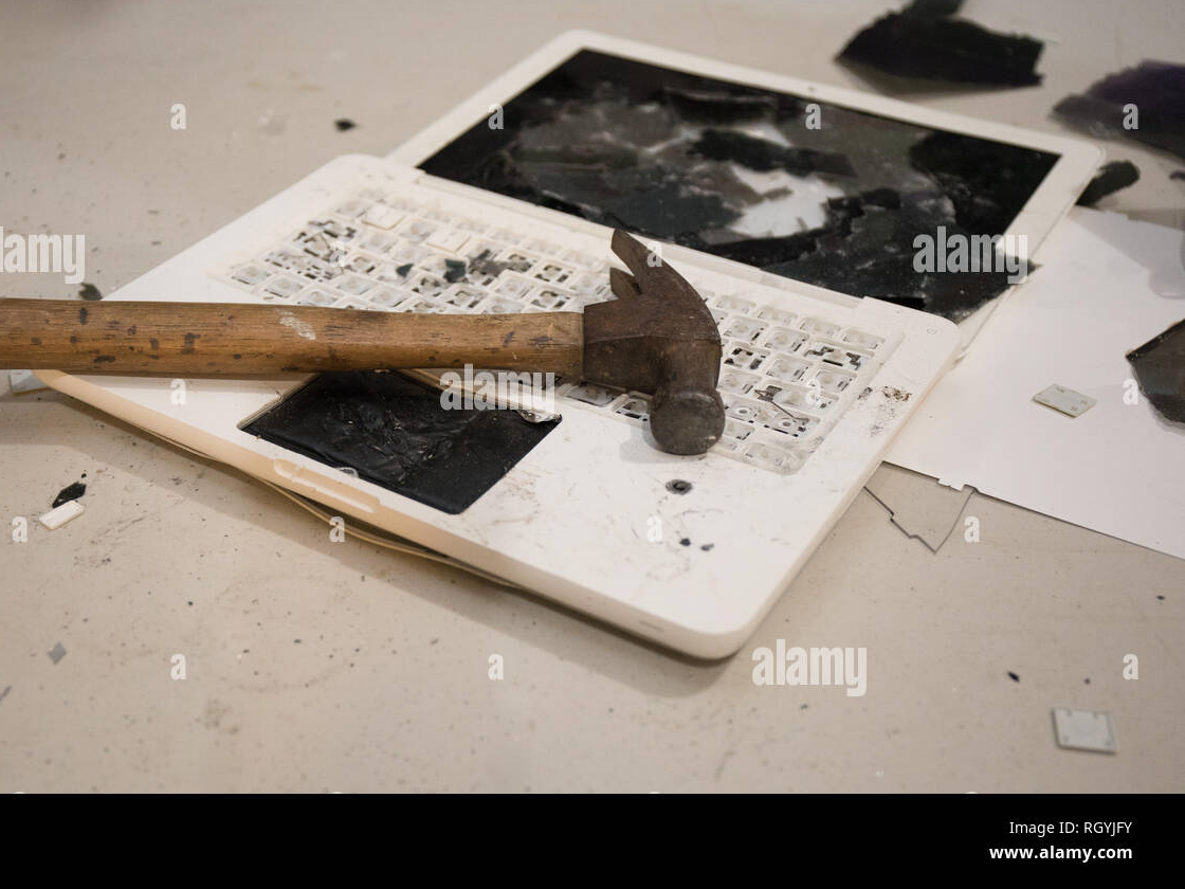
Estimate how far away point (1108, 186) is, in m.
0.851
